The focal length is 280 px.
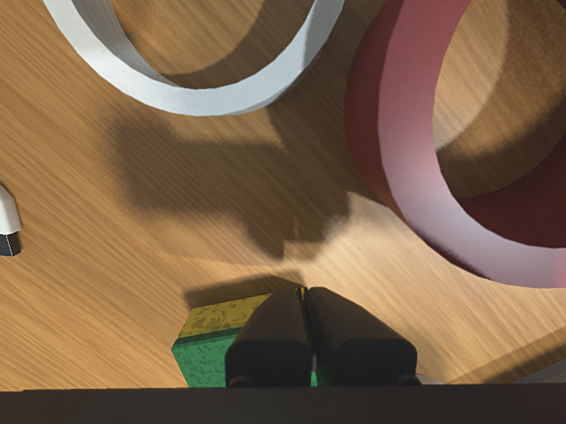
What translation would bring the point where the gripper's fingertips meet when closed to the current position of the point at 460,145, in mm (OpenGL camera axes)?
(64, 62, -3)

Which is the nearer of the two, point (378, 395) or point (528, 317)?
point (378, 395)

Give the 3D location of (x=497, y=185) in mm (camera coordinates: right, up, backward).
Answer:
(90, 11, -116)

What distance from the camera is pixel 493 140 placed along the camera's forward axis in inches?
4.33

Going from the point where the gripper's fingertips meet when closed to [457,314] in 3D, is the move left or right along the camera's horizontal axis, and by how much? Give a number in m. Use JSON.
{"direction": "right", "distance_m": 0.079}

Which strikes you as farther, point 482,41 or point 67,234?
point 67,234

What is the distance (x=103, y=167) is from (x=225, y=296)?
81mm

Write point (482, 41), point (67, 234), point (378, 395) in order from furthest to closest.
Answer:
1. point (67, 234)
2. point (482, 41)
3. point (378, 395)

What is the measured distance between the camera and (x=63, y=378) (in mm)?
163

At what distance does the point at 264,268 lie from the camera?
133 mm

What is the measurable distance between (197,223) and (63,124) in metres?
0.068

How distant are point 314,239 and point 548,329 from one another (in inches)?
5.03

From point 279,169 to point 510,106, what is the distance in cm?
9.2

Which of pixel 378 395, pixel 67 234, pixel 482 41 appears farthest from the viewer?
pixel 67 234

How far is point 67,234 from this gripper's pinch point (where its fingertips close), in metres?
0.115

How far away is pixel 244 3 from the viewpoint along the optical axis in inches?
3.87

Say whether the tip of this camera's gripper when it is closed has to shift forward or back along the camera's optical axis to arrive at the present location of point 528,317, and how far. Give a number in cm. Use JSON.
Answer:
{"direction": "forward", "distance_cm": 2.8}

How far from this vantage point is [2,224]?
123 mm

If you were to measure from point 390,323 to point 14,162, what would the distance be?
19.0cm

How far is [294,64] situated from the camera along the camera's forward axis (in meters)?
0.082

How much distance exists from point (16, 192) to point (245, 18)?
12.6cm

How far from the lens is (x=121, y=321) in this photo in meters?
0.147

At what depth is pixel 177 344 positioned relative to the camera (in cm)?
11.7

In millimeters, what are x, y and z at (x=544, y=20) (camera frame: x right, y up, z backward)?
(91, 67, -96)

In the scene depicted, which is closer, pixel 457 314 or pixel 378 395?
pixel 378 395

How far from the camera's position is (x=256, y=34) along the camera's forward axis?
0.332 feet

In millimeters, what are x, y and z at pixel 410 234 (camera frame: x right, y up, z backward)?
(58, -10, -124)
